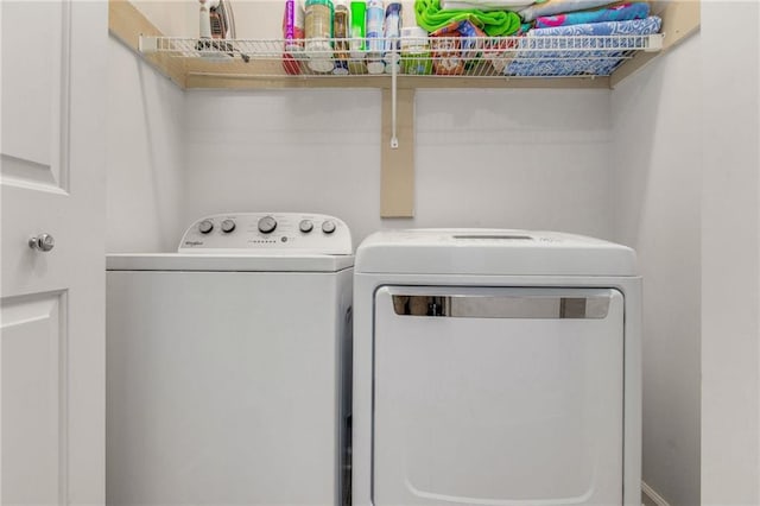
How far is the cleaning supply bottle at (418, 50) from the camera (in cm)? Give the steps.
Edge pixels: (415, 26), (417, 75)
Actual size ≈ 16.8 cm
Size in the image = √((417 - 415)² + (75 - 26)²) = 49 px
Focal length ≈ 450 px
Distance from the camera = focal length · actual size / size in the image = 450 · 16.8 / 49 = 154.3 cm
